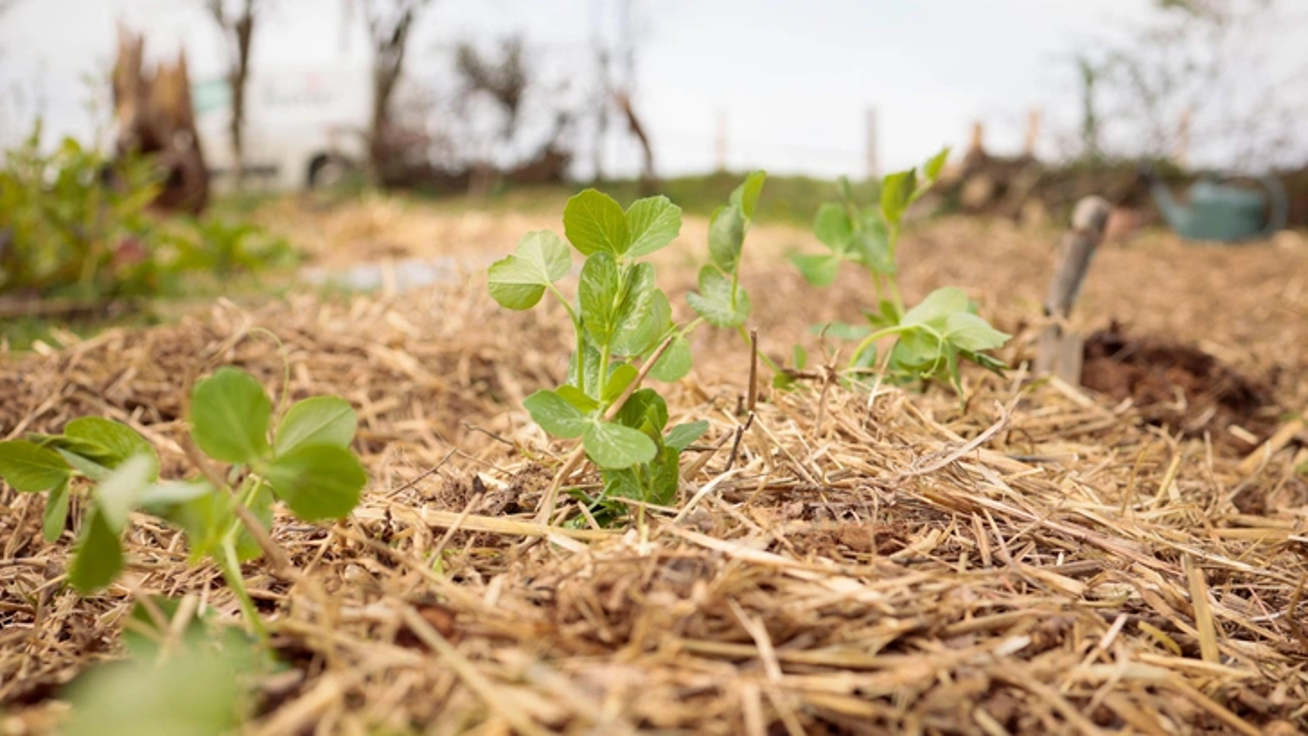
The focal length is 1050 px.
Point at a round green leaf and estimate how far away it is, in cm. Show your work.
Pixel: (317, 481)
Endpoints: (263, 474), (363, 485)
Apparent span = sqrt((363 - 263)**2 + (485 - 474)**2) = 101 px
Physical span ~ 3.4 cm
Depth = focal length * physical span / apparent span = 1050 * 3.4 / 101 = 35.3 cm
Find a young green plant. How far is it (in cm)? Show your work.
Pixel: (626, 331)
Endpoints: (611, 517), (636, 201)
Apparent span = sqrt((636 - 611)**2 + (517 - 201)**2) = 317 px
Physical span ~ 13.5 cm
Depth = focal length * physical span / apparent span = 1050 * 13.5 / 317 = 44.7 cm
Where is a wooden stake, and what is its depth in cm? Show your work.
Pixel: (1068, 289)
Endpoints: (1053, 374), (1091, 198)
Apparent span = sqrt((1091 - 1053)**2 + (374 - 198)**2) = 180 px
Physical span ~ 15.2 cm
Depth = focal length * physical span / apparent span = 1050 * 15.2 / 180 = 88.7 cm
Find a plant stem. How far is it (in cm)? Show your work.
Pixel: (239, 587)
Endpoints: (223, 541), (263, 639)
Apparent span = sqrt((263 - 223)**2 + (639 - 541)**2) = 106 px
Physical span ~ 3.6 cm
Depth = focal length * physical span / apparent span = 1050 * 3.6 / 106 = 35.7 cm
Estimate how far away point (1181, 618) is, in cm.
41.6
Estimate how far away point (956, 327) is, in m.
0.544
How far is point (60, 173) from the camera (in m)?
1.311
